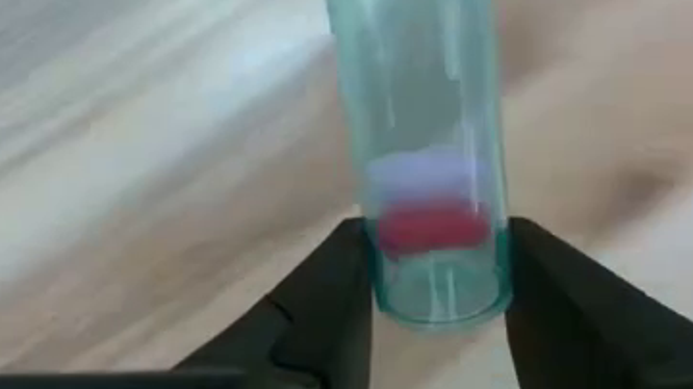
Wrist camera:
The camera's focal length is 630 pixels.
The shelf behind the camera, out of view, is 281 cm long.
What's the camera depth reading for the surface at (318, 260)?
~8.8 cm.
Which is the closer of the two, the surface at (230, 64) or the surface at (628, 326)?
The surface at (628, 326).
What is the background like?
It is a blurry surface in streaky beige, brown and whitish tones.
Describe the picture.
A black gripper holds a see-through teal container with something purple and something red inside, against a blurred beige and whitish background.
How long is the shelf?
281 cm
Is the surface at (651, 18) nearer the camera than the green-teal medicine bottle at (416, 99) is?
No.
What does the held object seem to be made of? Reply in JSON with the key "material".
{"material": "clear plastic or glass"}
